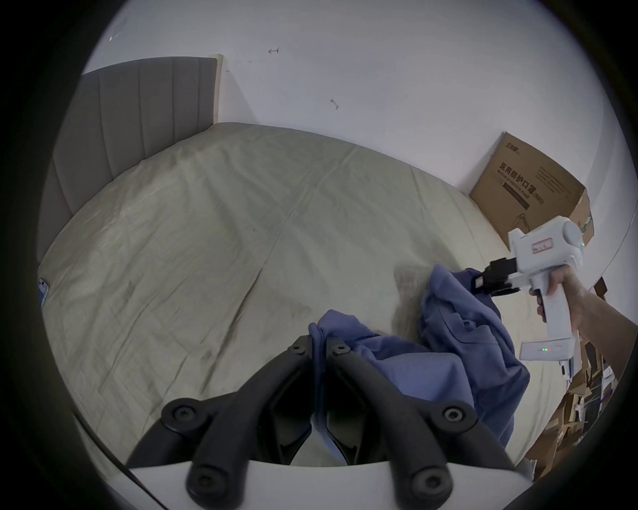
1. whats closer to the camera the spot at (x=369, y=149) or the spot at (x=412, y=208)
The spot at (x=412, y=208).
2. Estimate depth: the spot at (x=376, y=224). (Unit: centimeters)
35.4 cm.
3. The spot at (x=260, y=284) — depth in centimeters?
21.5 cm.
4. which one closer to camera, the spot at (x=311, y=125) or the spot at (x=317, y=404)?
The spot at (x=317, y=404).
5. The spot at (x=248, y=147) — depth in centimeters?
50.0 cm.
